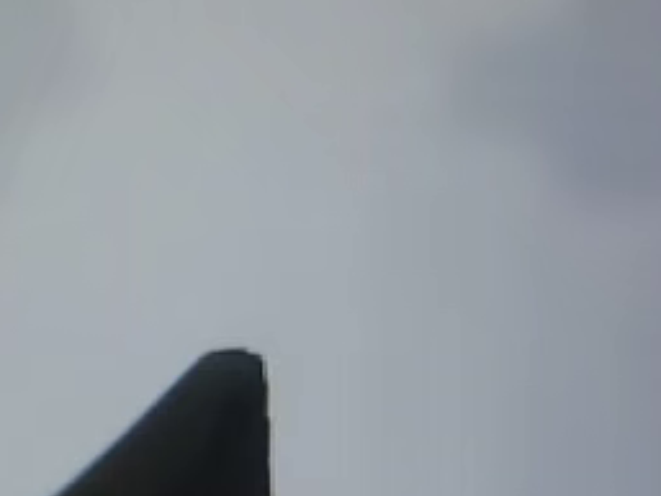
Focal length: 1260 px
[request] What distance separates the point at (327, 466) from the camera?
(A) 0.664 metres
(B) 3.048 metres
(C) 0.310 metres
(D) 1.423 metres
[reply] (C) 0.310 metres
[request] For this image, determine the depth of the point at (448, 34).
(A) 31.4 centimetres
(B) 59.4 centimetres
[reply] (A) 31.4 centimetres
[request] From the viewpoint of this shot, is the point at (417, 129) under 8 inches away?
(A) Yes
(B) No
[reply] (B) No
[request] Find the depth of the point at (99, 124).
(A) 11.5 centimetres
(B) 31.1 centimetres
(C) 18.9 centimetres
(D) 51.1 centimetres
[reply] (B) 31.1 centimetres
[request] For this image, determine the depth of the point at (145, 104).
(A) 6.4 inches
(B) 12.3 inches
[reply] (B) 12.3 inches
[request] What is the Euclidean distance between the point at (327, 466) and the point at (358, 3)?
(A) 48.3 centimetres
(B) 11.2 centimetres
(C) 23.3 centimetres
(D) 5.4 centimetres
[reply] (B) 11.2 centimetres
